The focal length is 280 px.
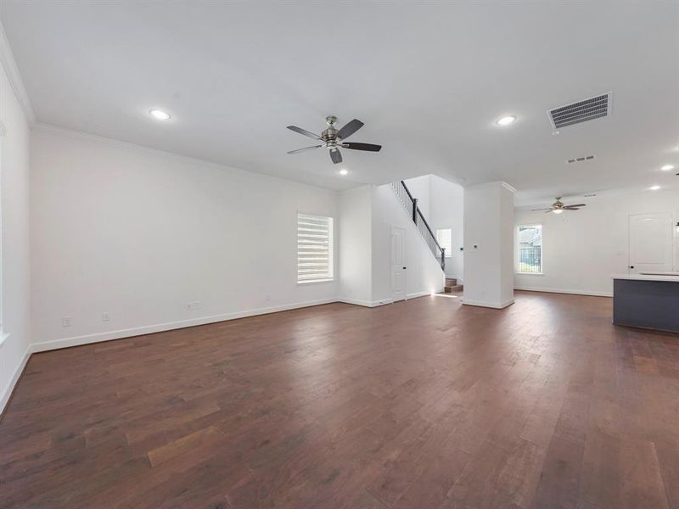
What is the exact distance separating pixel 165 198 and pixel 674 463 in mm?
6134

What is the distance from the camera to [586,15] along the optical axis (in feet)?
6.25

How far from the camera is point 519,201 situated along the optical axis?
8.60 meters

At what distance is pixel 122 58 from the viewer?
2363 mm

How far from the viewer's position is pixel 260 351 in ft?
12.2

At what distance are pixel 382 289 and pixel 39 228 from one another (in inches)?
243

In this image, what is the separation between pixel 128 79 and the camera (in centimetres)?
265

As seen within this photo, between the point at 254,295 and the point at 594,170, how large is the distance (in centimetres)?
715

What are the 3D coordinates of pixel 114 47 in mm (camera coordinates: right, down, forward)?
(-1795, -1653, 2240)

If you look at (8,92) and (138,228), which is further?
(138,228)

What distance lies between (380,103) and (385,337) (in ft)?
10.5

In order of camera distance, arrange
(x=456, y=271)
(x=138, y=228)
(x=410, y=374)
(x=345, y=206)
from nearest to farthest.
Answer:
(x=410, y=374)
(x=138, y=228)
(x=345, y=206)
(x=456, y=271)

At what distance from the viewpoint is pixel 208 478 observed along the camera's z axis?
160 centimetres

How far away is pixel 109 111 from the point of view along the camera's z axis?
3266 millimetres

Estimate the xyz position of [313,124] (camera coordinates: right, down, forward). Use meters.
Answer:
(-0.32, -1.60, 3.46)

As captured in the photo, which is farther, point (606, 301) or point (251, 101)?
point (606, 301)

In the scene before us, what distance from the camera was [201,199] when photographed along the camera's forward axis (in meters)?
5.05

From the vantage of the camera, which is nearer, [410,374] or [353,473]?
[353,473]

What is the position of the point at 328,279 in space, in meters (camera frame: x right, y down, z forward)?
(-0.29, 0.64, 7.23)

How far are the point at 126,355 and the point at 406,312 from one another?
4917 millimetres

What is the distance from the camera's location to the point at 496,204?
253 inches

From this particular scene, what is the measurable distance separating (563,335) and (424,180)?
8181 mm

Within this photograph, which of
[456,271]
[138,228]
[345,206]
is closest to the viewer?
[138,228]
